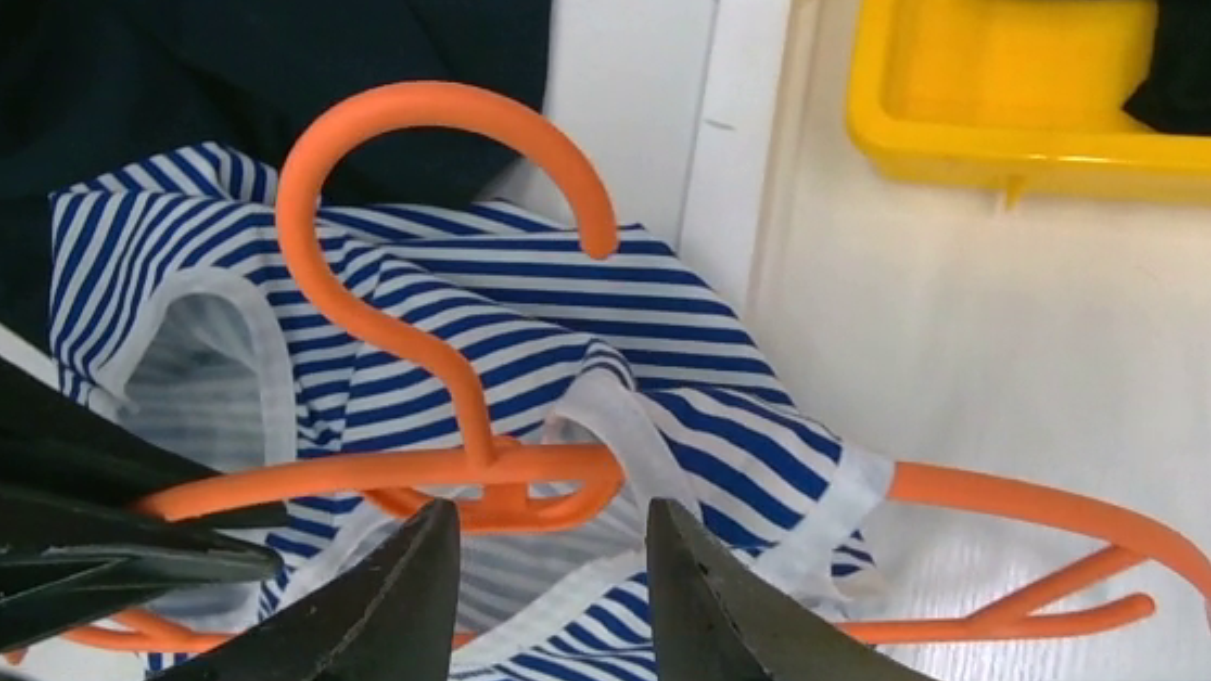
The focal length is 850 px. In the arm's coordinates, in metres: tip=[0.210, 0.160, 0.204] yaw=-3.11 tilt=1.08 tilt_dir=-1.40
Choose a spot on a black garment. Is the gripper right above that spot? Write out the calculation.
Black garment: pixel (98, 22)
Going straight down, the gripper lands at: (683, 543)
Error right in the image ≈ -0.250 m
Error up in the image ≈ 0.229 m
Image right, in the arm's axes = (cos(yaw), sin(yaw)) = (cos(-3.11), sin(-3.11)) = (-1.000, -0.032)
Image up, in the arm's axes = (-sin(yaw), cos(yaw)) = (0.032, -1.000)
Move = error right * image right + error up * image up = -0.250 * (-1.000, -0.032) + 0.229 * (0.032, -1.000) = (0.257, -0.221) m
Goal = tip + move = (0.210, 0.160) + (0.257, -0.221) = (0.467, -0.061) m
Length of the move = sqrt(0.257^2 + (-0.221)^2) = 0.339 m
Lined up (within 0.02 m)? 0.339 >= 0.02, so no
